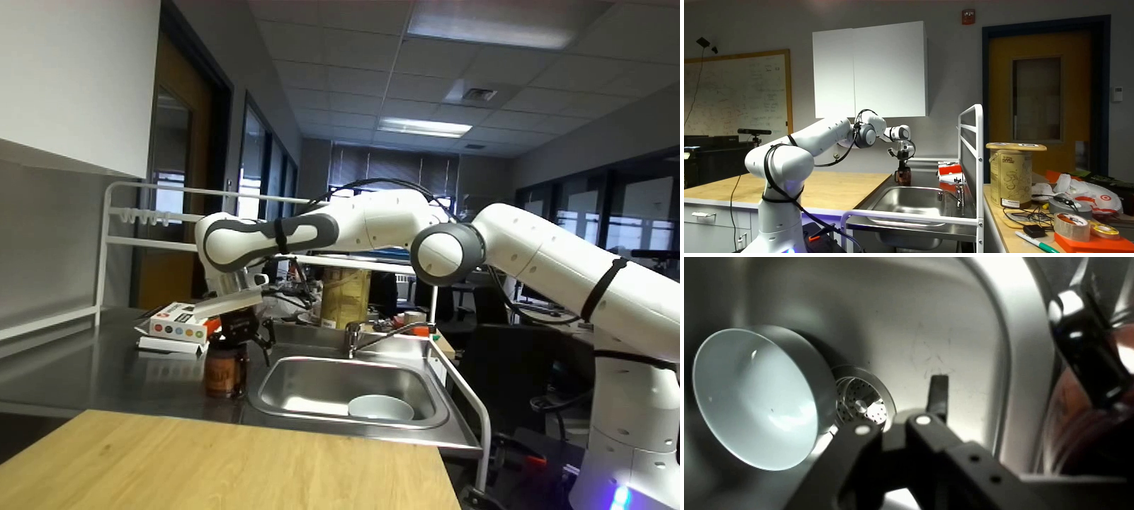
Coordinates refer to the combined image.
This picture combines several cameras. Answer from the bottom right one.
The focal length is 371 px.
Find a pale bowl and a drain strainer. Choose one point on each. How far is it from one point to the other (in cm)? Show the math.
Pale bowl: pixel (751, 396), depth ~ 50.0 cm
Drain strainer: pixel (860, 403), depth ~ 46.3 cm
Gap in the image plane ~ 15.5 cm
Depth gap = 50.0 - 46.3 = 3.7 cm
Distance = sqrt(gap in the image plane**2 + depth gap**2) = sqrt(15.5**2 + 3.7**2) = 15.9 cm
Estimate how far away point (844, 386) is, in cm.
46.3
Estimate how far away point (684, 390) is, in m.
0.463
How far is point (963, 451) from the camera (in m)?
0.098
